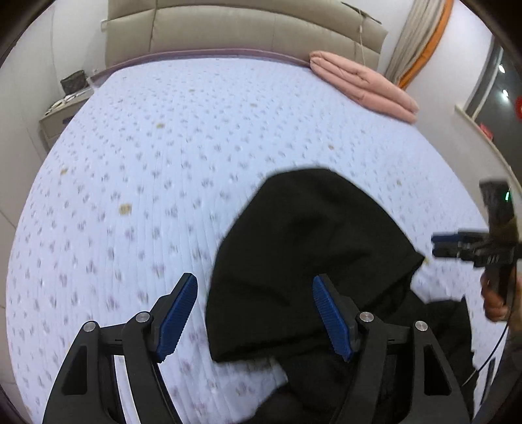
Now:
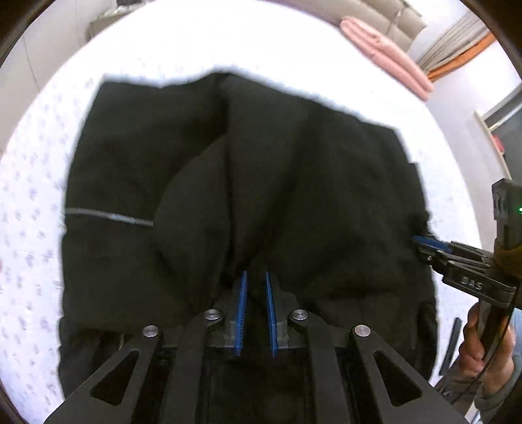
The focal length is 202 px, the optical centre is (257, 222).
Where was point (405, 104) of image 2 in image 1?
[414, 157]
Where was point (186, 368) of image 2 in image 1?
on the gripper
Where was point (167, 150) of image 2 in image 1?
out of view
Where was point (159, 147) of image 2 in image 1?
out of view
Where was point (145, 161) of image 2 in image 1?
out of view
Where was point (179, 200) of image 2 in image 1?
out of view
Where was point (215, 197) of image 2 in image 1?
out of view
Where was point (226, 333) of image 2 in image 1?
on the gripper
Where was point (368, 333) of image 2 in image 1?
on the gripper
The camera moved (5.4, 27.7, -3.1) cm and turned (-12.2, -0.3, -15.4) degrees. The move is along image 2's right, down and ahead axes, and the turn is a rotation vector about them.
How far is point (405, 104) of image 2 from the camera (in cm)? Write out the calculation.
Match in image 1: (414, 157)
Lens distortion: too large to triangulate
Depth by eye ≈ 52.4 cm
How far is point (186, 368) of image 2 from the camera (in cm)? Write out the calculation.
Match in image 1: it moves with the camera, so can't triangulate
Depth by eye ≈ 4.6 cm
